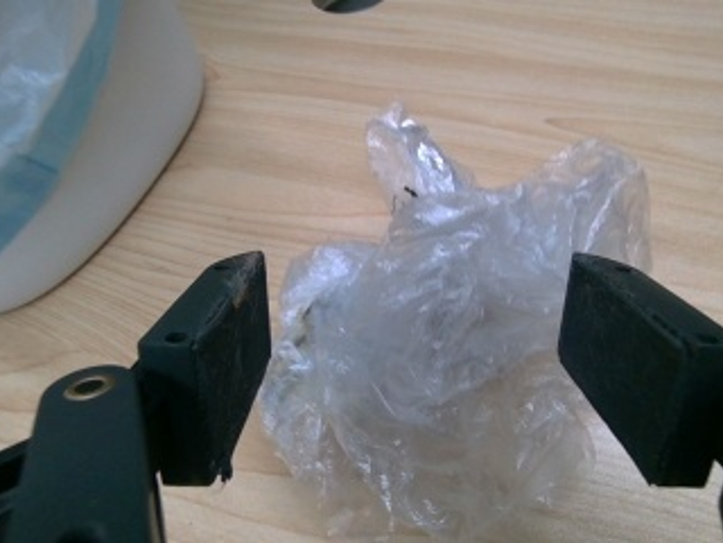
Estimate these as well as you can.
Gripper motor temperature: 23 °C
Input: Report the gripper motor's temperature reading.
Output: The gripper motor temperature is 23 °C.
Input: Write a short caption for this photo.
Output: Robot gripper over crumpled clear plastic
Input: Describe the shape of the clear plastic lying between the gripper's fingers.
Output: It is an irregular, crumpled heap with loose ends sticking out at the top.
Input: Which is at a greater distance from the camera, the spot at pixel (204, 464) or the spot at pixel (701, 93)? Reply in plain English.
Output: In terms of distance to the camera, between the spot at pixel (204, 464) and the spot at pixel (701, 93) the larger belongs to the spot at pixel (701, 93).
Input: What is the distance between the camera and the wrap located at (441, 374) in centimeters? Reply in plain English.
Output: The camera sees the wrap located at (441, 374) at a depth of 14 centimeters.
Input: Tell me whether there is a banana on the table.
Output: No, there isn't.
